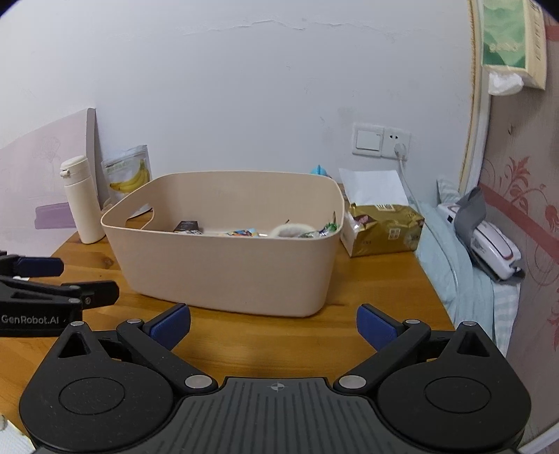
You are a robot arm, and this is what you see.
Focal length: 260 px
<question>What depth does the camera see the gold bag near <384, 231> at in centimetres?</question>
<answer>about 38 centimeters</answer>
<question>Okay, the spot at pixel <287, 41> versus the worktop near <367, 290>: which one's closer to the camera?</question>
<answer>the worktop near <367, 290></answer>
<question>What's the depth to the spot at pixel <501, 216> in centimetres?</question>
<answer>about 52 centimeters</answer>
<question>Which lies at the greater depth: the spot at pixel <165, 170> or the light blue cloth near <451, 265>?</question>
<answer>the spot at pixel <165, 170></answer>
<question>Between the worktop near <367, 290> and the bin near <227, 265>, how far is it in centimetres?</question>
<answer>about 20 centimeters</answer>
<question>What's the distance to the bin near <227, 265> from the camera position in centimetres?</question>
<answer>about 25 centimeters</answer>
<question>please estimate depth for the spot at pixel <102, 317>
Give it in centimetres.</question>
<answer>about 29 centimeters</answer>
